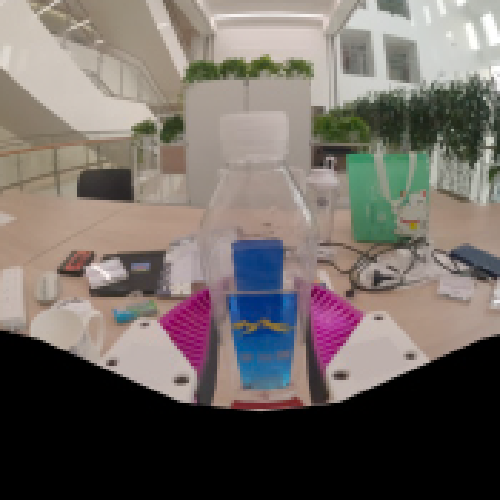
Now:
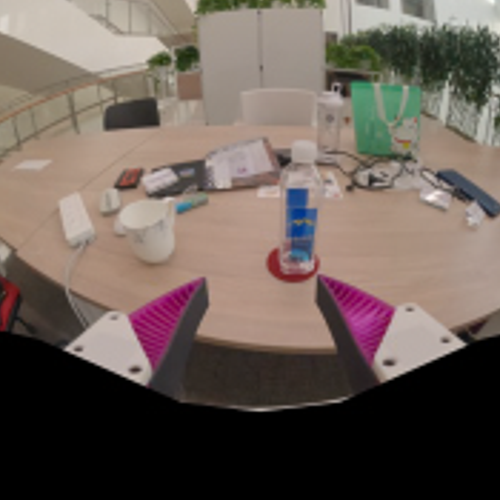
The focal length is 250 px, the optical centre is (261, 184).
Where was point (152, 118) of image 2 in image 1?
[126, 192]
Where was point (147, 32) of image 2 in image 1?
[136, 98]
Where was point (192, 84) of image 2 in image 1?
[176, 157]
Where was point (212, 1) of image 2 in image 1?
[201, 69]
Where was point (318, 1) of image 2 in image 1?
[306, 70]
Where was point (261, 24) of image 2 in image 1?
[248, 95]
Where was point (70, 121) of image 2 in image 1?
[53, 178]
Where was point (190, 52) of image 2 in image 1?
[175, 123]
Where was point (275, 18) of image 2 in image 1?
[263, 89]
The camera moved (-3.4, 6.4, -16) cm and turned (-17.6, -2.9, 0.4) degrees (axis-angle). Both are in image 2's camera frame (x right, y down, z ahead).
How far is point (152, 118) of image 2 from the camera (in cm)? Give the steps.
In image 1: (126, 192)
Lens distortion: too large to triangulate
Depth ≈ 160.3 cm
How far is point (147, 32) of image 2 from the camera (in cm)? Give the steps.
In image 1: (136, 98)
Lens distortion: too large to triangulate
Depth ≈ 467.3 cm
